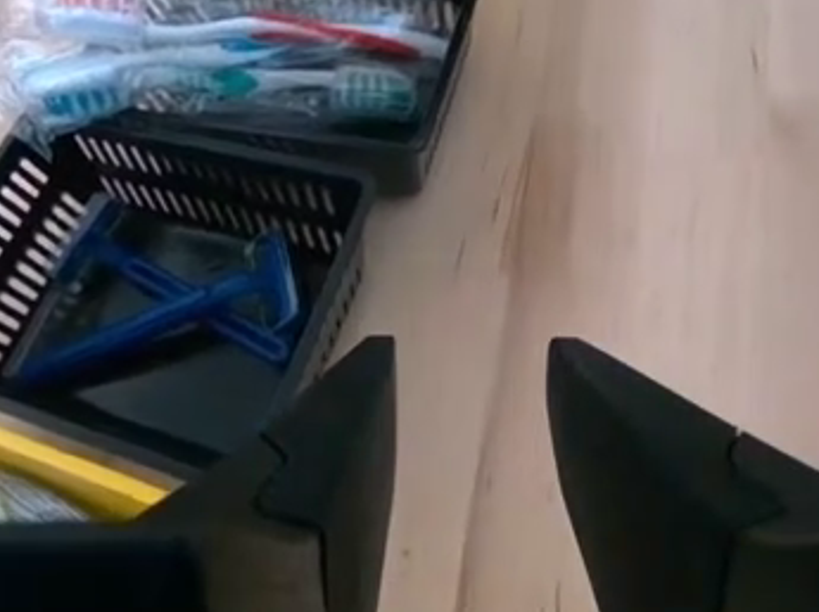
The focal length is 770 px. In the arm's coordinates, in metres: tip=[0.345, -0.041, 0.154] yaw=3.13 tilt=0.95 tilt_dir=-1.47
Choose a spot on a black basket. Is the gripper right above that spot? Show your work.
Black basket: at (127, 285)
Where the gripper would land: (516, 585)
Offset right in the picture: about -0.150 m
Offset up in the picture: about 0.117 m
Picture right, in the arm's axes = (cos(yaw), sin(yaw)) = (cos(3.13), sin(3.13)) = (-1.000, 0.012)
Picture up, in the arm's axes = (-sin(yaw), cos(yaw)) = (-0.012, -1.000)
Move = offset right * picture right + offset up * picture up = -0.150 * (-1.000, 0.012) + 0.117 * (-0.012, -1.000) = (0.149, -0.119) m
Target = tip + move = (0.345, -0.041) + (0.149, -0.119) = (0.494, -0.160) m
Distance to move = sqrt(0.149^2 + (-0.119)^2) = 0.191 m
Lined up (within 0.02 m)? 0.191 >= 0.02, so no
